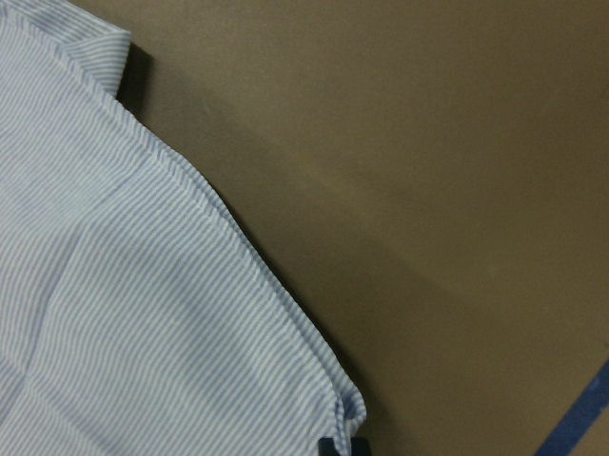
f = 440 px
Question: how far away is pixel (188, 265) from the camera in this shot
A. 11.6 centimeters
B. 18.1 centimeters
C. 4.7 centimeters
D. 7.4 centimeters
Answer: B. 18.1 centimeters

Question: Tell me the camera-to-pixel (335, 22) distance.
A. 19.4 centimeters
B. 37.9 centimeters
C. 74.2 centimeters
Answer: A. 19.4 centimeters

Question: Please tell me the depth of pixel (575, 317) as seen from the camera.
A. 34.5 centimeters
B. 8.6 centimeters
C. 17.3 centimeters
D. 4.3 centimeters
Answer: C. 17.3 centimeters

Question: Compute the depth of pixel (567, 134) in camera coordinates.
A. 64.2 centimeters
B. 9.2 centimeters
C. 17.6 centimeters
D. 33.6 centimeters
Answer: C. 17.6 centimeters

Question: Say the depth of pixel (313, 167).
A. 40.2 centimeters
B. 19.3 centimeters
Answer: B. 19.3 centimeters

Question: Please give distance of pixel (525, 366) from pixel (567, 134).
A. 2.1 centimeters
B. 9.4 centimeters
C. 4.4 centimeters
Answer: B. 9.4 centimeters

